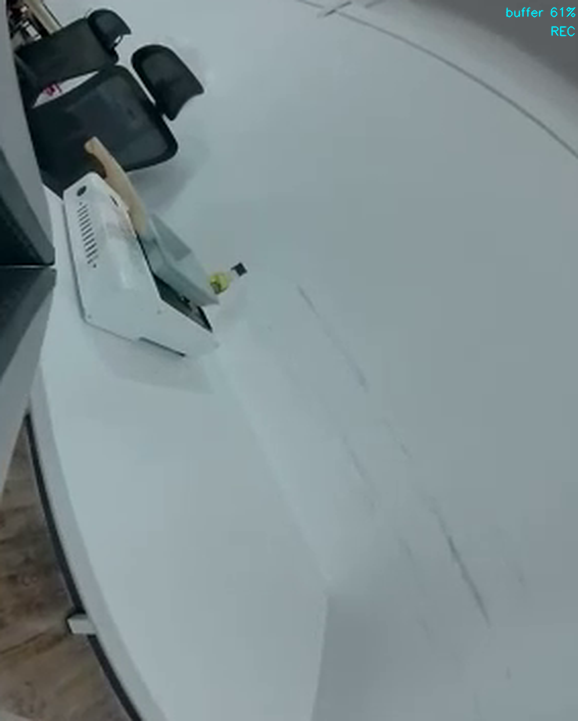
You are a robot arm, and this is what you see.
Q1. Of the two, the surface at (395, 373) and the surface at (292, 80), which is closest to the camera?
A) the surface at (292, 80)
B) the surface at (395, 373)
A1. B

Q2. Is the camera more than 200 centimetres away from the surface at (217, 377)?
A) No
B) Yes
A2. A

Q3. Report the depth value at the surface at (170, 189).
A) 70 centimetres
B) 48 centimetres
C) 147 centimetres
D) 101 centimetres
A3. D

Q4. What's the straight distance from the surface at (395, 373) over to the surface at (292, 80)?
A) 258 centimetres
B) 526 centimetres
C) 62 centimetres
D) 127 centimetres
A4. D

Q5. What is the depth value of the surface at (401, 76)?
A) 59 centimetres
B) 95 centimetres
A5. B

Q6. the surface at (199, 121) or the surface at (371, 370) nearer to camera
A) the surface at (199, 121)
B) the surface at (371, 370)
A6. B

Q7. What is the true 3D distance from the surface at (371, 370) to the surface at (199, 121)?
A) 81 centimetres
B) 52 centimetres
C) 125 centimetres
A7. C

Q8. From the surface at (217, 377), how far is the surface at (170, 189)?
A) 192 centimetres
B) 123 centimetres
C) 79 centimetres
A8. C

